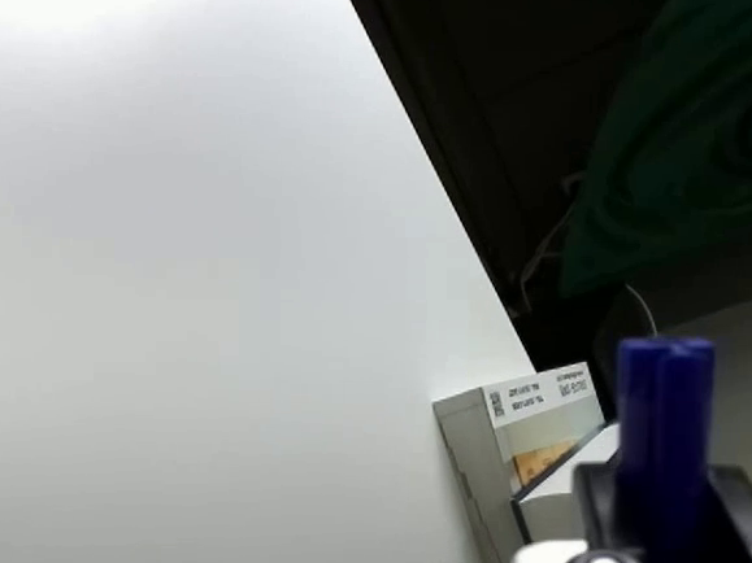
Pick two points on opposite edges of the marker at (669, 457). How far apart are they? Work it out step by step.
Real span ≈ 1.4 cm
Opposite edges: (617, 457), (707, 458)
Apparent span = √((707 - 617)² + (458 - 457)²) = 90 px
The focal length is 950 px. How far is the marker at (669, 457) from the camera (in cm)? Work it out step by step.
Distance = focal length · real span / apparent span = 950 · 1.4 / 90 = 14.8 cm
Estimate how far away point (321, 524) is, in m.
0.43
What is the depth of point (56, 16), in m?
0.37
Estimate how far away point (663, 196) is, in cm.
224.0
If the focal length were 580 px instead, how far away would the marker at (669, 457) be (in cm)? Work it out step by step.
Distance = focal length · real span / apparent span = 580 · 1.4 / 90 = 9.0 cm
